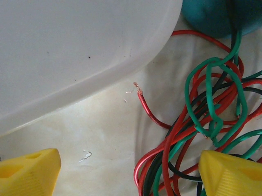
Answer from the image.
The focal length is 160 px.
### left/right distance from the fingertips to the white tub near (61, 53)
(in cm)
5.2 cm left, roughly.

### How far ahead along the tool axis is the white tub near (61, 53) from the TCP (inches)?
The white tub near (61, 53): 2.2 in.

